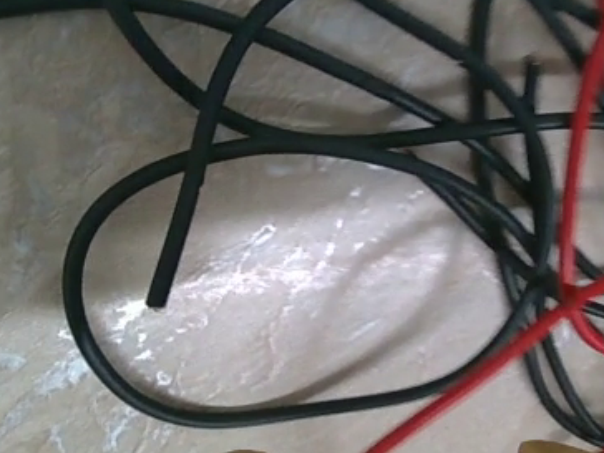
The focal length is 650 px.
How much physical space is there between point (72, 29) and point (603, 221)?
119 millimetres

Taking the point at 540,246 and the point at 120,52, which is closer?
the point at 120,52

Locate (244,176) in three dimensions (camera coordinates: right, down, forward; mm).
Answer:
(-10, -9, 124)

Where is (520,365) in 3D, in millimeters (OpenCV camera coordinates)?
(55, 35, 156)

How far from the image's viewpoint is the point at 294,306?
136 millimetres

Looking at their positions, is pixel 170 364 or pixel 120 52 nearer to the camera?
pixel 120 52

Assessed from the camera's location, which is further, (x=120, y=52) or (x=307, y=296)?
(x=307, y=296)

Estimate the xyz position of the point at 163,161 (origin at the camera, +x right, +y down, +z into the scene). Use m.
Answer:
(-0.022, -0.011, 0.110)

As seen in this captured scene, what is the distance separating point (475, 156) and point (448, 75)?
1.8 centimetres

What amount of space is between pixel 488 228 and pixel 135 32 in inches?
3.12

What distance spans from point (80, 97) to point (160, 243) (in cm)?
2.9

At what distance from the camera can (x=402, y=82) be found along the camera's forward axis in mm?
124

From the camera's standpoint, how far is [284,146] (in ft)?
0.386

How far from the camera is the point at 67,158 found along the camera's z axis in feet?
0.381

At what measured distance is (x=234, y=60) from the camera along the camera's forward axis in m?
0.106

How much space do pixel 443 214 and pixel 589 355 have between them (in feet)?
0.206

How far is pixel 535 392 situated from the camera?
6.32 inches

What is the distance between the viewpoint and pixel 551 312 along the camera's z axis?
12.0 centimetres

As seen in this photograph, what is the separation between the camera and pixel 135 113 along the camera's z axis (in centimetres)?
11.6

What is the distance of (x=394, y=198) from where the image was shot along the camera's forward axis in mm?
132

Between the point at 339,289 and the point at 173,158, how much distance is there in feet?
0.153
